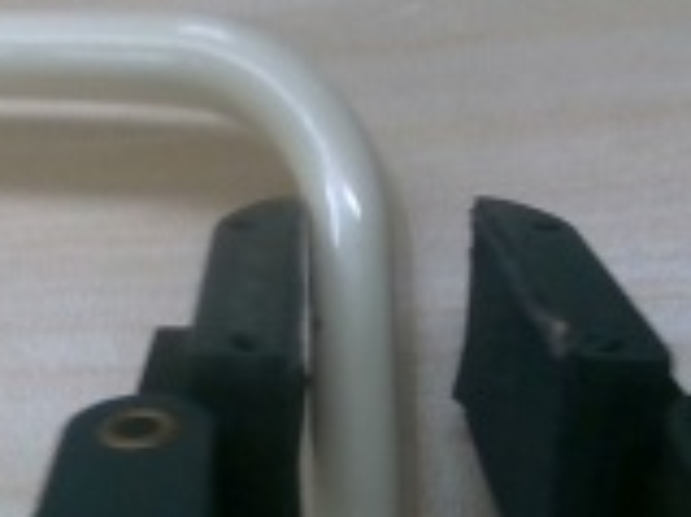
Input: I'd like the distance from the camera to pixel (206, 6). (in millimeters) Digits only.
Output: 145
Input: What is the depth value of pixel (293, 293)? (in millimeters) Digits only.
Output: 83
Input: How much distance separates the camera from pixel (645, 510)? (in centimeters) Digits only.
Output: 7.6
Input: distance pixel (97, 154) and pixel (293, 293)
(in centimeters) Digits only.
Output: 6.6
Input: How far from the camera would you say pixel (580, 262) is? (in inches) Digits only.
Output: 3.4
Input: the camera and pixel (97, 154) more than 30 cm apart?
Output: No
